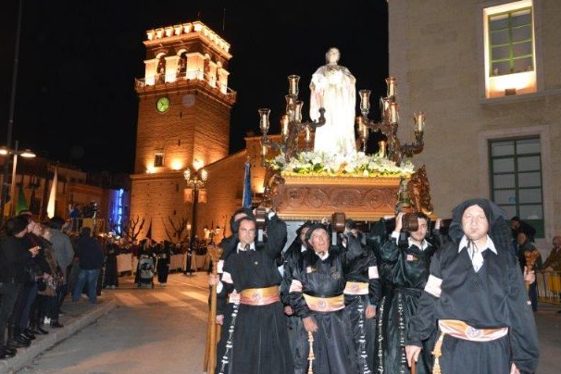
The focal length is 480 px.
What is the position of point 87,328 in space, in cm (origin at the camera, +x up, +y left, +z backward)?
(-295, 403, -1014)

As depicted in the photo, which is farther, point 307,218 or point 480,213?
point 307,218

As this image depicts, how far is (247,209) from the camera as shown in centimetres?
537

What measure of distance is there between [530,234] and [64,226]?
1097cm

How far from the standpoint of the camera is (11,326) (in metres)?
6.76

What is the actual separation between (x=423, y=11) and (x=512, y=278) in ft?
42.4

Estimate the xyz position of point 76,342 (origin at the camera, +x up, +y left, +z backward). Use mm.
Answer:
(-2749, 3597, -8558)

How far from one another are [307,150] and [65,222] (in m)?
7.56

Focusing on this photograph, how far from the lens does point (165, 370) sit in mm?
6629

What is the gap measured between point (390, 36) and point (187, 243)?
22.0 metres

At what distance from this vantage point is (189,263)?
88.2ft

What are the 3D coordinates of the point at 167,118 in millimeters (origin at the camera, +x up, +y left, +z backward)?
(7114, 11696, -50117)

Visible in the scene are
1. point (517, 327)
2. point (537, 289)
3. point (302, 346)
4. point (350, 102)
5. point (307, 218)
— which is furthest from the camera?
point (537, 289)

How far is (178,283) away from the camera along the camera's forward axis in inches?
832

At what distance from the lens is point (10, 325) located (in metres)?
6.75

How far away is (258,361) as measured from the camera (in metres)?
4.81

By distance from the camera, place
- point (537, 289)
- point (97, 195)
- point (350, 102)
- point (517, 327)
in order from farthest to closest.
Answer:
point (97, 195) → point (537, 289) → point (350, 102) → point (517, 327)

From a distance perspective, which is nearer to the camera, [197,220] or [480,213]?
[480,213]

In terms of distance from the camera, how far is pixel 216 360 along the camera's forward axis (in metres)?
5.39

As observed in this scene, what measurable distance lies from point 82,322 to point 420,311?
8.74m

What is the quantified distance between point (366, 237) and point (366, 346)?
1.24 meters

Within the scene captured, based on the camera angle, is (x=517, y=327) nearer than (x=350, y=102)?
Yes

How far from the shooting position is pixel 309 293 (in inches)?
202
